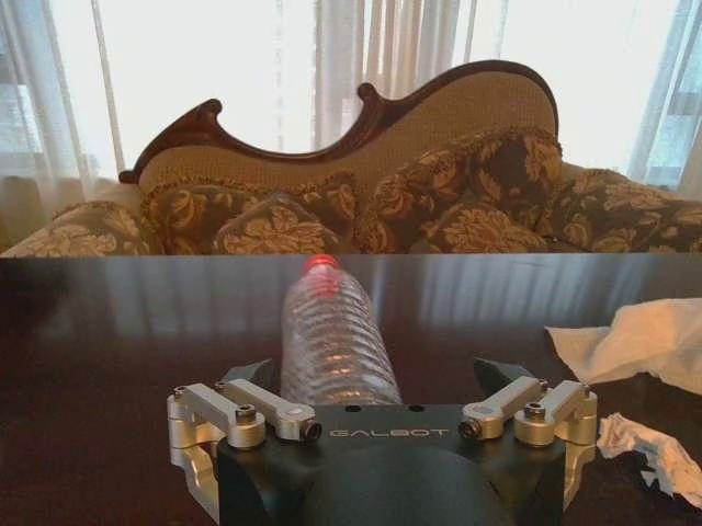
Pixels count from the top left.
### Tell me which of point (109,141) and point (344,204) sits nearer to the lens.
point (344,204)

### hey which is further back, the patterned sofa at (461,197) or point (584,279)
patterned sofa at (461,197)

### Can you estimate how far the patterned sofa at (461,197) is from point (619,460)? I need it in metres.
1.30

